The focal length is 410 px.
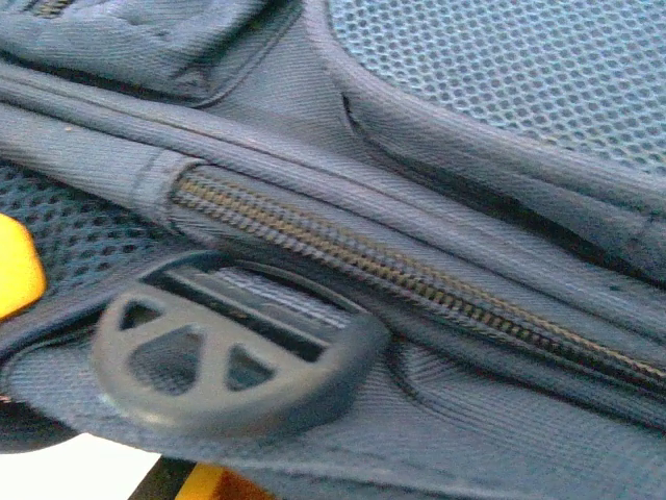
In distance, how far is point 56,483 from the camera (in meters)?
0.176

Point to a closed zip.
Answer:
(395, 266)

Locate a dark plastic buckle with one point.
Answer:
(229,349)

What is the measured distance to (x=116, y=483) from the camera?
6.69 inches

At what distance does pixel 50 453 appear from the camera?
0.591ft
